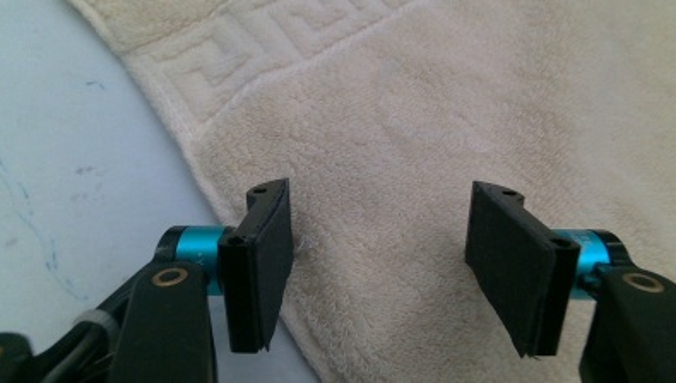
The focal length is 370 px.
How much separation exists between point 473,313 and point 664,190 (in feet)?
0.294

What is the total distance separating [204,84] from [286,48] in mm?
35

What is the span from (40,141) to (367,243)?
10.9cm

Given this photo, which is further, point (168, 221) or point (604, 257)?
point (168, 221)

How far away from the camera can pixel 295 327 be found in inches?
3.93

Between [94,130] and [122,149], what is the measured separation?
13mm

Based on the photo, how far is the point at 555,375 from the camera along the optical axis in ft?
0.323

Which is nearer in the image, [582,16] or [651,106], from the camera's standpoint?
[651,106]

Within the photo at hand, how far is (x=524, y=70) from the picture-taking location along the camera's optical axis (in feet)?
0.499

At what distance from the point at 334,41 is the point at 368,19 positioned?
0.021 metres

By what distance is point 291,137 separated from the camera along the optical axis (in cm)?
12.8

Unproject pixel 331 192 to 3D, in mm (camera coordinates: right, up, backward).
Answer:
(-2, 0, -119)

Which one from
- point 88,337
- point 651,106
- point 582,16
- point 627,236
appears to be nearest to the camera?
point 88,337

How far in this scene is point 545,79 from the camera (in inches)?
5.93

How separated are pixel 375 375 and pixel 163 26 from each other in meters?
0.147

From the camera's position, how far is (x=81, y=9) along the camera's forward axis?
0.148 m

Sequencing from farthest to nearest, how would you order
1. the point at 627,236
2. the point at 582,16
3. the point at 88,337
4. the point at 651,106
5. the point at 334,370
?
1. the point at 582,16
2. the point at 651,106
3. the point at 627,236
4. the point at 334,370
5. the point at 88,337

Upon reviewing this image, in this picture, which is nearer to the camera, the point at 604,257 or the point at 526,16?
the point at 604,257

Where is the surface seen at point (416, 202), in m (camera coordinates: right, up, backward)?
(0.026, -0.004, -0.120)

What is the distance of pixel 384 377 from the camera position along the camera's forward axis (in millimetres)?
96

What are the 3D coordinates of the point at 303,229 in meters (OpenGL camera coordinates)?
(-0.010, -0.012, -0.113)

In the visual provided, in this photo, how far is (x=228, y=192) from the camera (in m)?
0.116

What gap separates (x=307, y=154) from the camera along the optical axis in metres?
0.125
